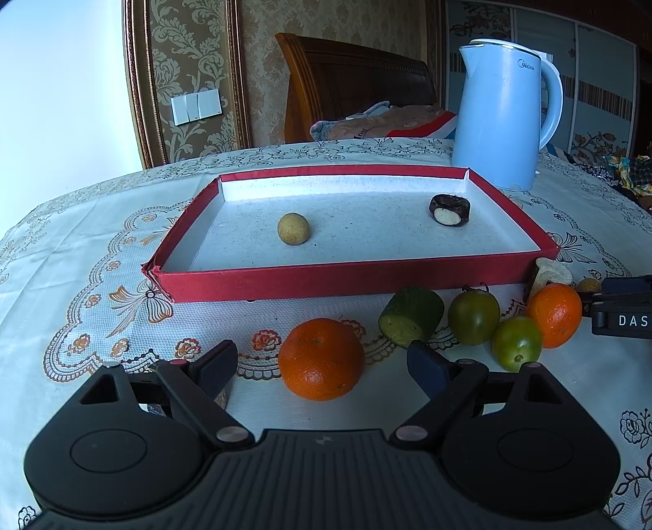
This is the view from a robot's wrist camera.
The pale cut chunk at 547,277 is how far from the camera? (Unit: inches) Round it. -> Roughly 7 in.
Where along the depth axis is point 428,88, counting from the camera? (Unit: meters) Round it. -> It's roughly 2.14 m from the lens.
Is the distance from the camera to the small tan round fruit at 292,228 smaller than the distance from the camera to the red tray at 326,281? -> no
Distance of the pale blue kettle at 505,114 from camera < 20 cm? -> no
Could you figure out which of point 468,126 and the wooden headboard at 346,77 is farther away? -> The wooden headboard at 346,77, it's more distant.
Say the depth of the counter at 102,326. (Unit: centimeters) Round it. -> Depth: 19 cm.
